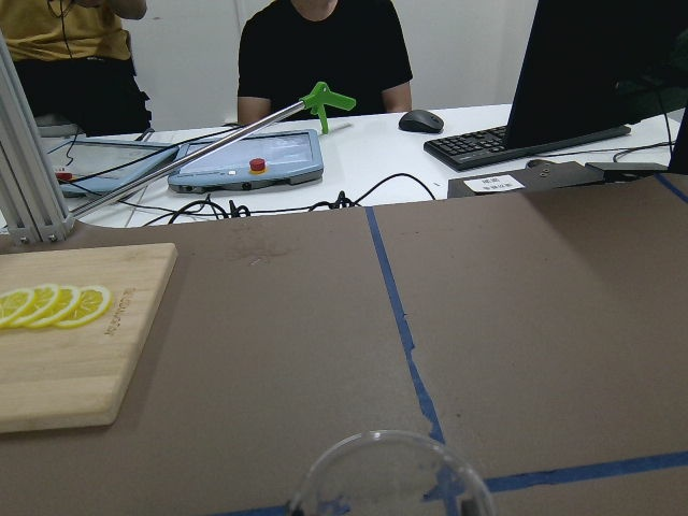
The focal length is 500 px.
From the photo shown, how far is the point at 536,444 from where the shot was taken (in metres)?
0.348

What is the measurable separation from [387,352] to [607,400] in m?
0.173

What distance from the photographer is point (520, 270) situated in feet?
1.707

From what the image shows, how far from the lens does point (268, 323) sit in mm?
469

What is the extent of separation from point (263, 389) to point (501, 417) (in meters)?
0.185

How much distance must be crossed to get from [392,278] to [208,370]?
0.674ft

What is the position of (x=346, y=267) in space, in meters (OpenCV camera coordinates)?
(0.002, 0.012, 0.540)

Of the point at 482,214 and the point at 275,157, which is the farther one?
the point at 275,157

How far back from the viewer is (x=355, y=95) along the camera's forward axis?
140.9cm

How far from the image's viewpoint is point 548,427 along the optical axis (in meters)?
0.359

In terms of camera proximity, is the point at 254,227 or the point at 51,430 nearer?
the point at 51,430

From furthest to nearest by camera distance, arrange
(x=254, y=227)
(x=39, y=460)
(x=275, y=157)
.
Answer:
(x=275, y=157), (x=254, y=227), (x=39, y=460)

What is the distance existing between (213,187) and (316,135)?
26.9cm

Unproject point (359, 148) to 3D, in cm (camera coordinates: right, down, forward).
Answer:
(3.2, -23.7, 109.6)

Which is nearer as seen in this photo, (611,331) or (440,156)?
(611,331)

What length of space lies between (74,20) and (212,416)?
147.6 centimetres

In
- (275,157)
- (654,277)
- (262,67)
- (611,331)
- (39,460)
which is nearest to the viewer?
(39,460)

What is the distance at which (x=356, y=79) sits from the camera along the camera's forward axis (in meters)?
1.390

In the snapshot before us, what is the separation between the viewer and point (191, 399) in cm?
39.5

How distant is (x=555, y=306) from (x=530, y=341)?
0.059m

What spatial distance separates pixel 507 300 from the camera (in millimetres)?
481

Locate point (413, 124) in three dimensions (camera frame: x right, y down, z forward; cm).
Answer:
(15.9, -31.0, 116.5)

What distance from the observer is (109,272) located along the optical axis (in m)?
0.516
